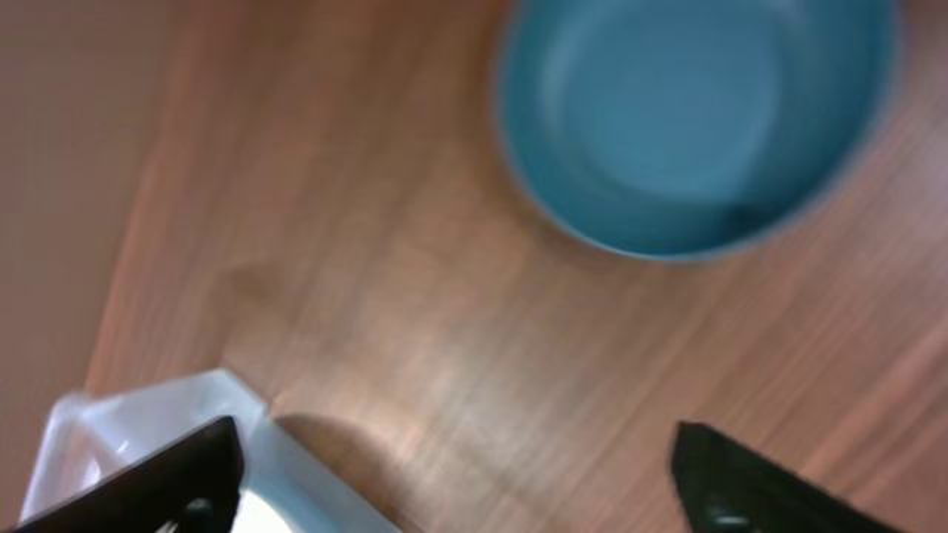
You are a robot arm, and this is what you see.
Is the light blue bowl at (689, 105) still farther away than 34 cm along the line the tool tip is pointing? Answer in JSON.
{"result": false}

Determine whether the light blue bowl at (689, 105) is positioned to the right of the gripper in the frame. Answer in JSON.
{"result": true}

